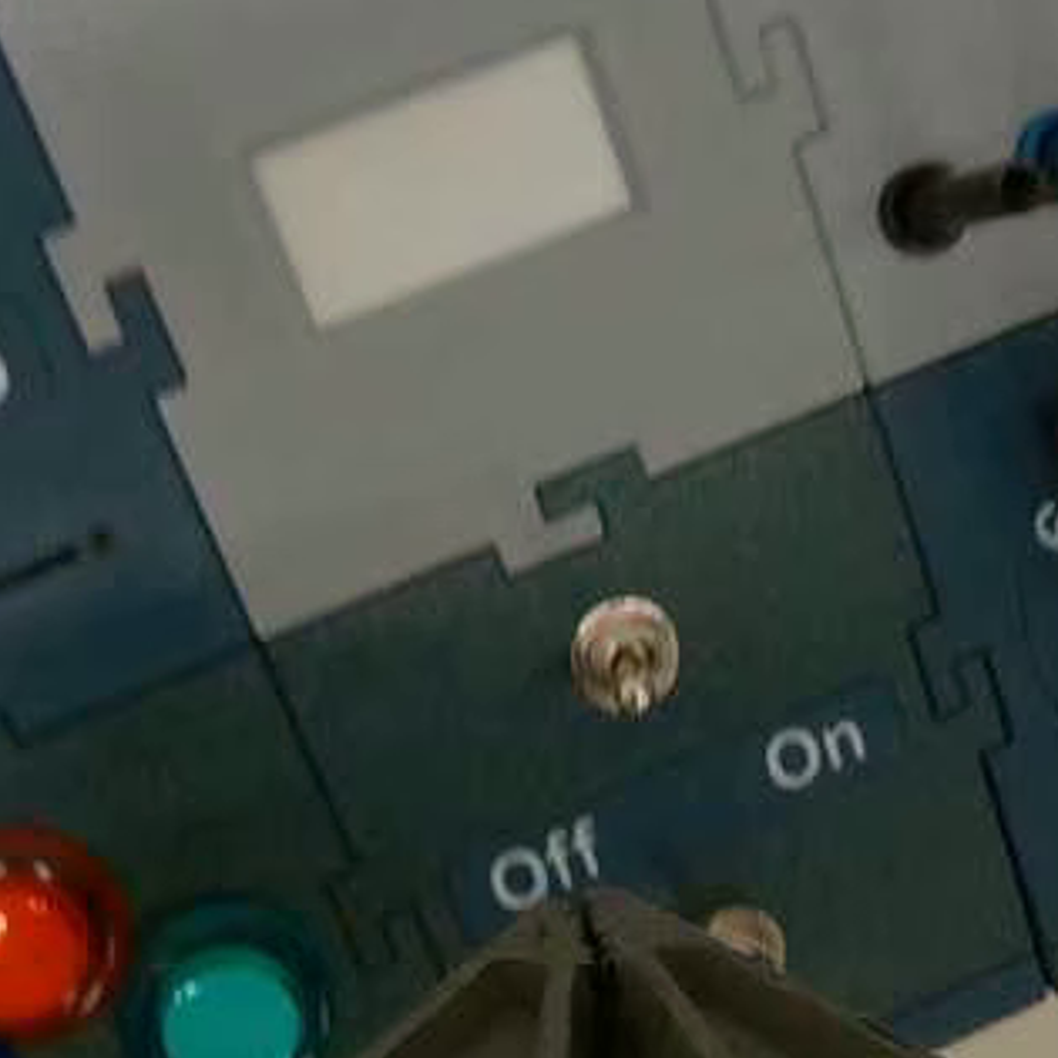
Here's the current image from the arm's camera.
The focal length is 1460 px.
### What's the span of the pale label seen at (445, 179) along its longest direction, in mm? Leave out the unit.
49

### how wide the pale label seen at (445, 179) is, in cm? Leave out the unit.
2.5

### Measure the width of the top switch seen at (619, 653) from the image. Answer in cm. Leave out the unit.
1.7

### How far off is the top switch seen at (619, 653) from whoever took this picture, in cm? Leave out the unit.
22.1

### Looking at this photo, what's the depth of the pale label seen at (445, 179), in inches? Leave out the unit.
8.0

